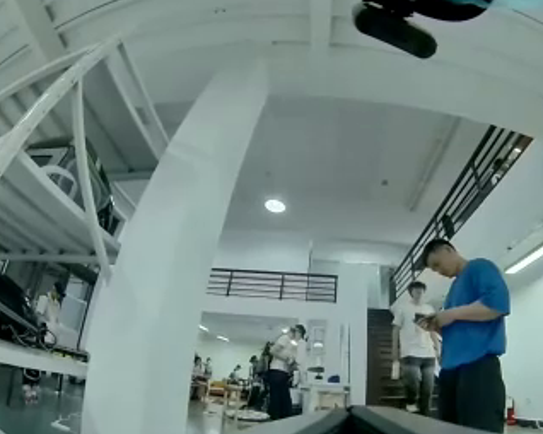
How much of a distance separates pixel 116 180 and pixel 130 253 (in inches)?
25.44

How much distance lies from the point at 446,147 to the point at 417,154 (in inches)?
24.89

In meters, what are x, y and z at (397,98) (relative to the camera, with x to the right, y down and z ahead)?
(0.700, -0.746, 1.420)

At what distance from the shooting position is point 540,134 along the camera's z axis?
3.953ft

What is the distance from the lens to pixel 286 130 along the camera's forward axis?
5.296 m

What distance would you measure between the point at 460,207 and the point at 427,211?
113.76 inches

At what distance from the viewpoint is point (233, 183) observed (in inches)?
47.35

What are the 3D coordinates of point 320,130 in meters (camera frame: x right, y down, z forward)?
(0.903, -1.728, 5.128)

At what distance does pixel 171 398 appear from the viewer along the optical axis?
641 millimetres

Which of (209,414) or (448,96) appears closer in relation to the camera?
(448,96)

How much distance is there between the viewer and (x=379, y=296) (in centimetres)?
573.4

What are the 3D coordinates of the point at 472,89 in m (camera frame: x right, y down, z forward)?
(1.186, -0.897, 1.316)

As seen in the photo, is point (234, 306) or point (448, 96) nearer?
point (448, 96)

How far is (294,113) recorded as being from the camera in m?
4.977

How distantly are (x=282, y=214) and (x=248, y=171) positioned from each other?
56.98 inches

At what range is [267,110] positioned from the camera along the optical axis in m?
5.023

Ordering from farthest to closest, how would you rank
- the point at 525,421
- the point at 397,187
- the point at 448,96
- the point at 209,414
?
the point at 397,187 → the point at 209,414 → the point at 525,421 → the point at 448,96

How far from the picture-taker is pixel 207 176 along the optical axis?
0.978 meters

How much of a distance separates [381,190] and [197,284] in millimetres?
5847

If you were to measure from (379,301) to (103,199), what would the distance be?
609.9cm

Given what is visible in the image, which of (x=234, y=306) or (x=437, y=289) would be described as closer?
(x=437, y=289)

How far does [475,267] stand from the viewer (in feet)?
3.251

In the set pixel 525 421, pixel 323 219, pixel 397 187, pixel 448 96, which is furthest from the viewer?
pixel 323 219
